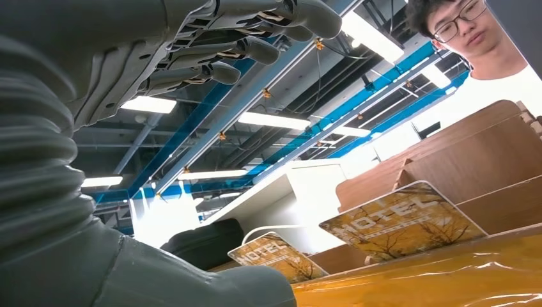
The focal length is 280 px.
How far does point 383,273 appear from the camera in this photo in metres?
0.137

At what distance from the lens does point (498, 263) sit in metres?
0.104
